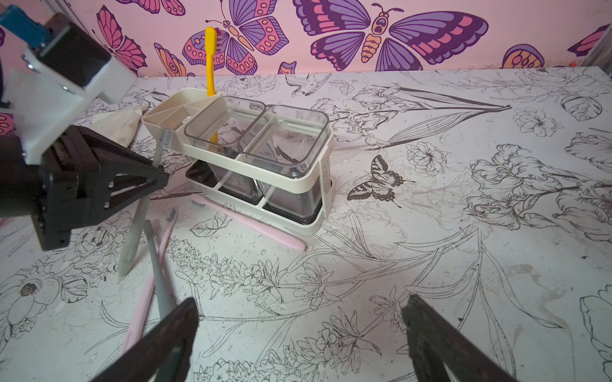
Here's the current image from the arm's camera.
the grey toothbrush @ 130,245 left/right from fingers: Left by 209 mm
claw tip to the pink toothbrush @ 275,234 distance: 171 mm
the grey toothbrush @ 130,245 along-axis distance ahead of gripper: 141 mm
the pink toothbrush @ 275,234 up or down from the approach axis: Down
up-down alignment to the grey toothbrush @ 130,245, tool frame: Down by 89 mm
